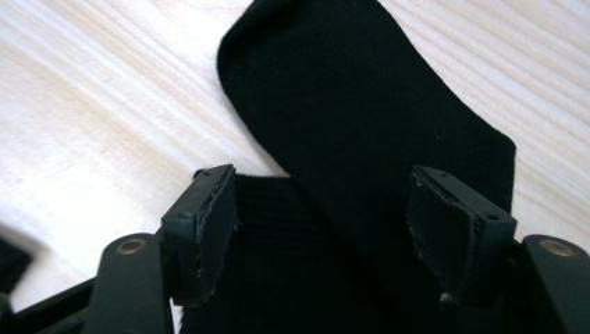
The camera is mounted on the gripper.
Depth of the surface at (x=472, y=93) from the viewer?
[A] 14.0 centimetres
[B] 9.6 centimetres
A
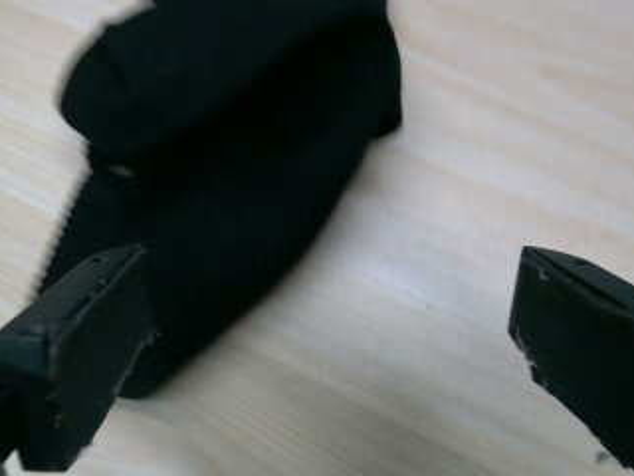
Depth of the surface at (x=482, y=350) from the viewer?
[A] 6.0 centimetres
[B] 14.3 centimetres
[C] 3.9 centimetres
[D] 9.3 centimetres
B
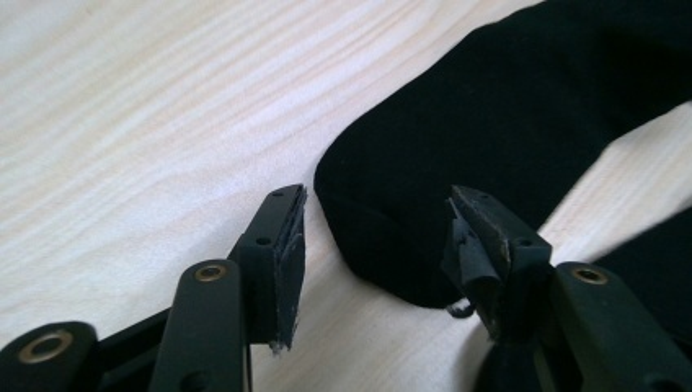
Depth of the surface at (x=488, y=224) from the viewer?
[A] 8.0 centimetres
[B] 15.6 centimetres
A
